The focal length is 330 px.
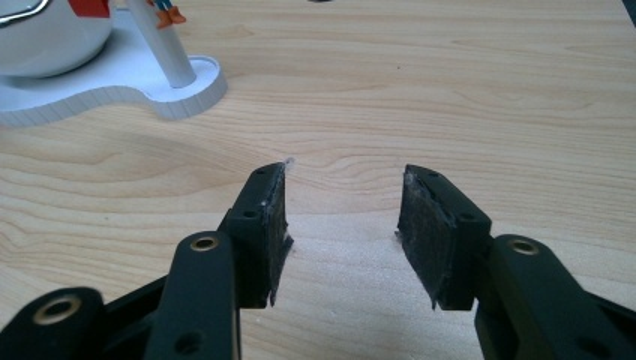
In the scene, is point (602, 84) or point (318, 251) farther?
point (602, 84)

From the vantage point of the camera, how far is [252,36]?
29.6cm

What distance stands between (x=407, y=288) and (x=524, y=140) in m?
0.113

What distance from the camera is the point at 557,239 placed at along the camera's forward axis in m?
0.146

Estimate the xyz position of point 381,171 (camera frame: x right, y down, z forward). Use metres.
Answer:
(0.036, -0.004, 0.181)

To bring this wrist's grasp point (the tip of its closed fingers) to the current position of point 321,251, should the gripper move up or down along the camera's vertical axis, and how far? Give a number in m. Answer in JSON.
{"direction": "down", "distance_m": 0.028}

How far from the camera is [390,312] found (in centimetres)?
13.5

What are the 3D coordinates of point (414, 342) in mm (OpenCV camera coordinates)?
(38, 64, 127)

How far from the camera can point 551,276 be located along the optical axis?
0.061 m

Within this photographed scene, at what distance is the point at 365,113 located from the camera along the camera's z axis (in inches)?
8.40

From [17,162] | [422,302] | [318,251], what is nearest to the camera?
[422,302]

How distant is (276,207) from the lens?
3.49 inches

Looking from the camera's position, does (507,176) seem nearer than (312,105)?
Yes

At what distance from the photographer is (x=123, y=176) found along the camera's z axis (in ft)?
0.671

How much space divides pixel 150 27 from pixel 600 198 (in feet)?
0.876

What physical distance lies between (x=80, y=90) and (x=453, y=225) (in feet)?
0.943

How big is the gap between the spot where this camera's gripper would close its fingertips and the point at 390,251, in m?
0.054

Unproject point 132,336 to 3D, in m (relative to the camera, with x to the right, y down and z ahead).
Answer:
(-0.034, 0.029, 0.060)

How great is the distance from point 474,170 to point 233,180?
0.135 meters

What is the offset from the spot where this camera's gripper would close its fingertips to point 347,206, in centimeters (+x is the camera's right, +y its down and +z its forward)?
(0.7, 0.7, 5.8)

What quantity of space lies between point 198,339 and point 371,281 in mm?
106

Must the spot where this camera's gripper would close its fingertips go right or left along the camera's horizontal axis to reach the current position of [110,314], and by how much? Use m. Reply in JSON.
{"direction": "left", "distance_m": 0.049}

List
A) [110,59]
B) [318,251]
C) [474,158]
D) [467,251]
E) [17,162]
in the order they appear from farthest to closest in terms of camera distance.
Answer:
[110,59], [17,162], [474,158], [318,251], [467,251]

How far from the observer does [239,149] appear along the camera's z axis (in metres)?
0.206

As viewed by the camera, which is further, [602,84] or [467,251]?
[602,84]

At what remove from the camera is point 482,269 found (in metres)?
0.074

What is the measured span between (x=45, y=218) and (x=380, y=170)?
197 mm
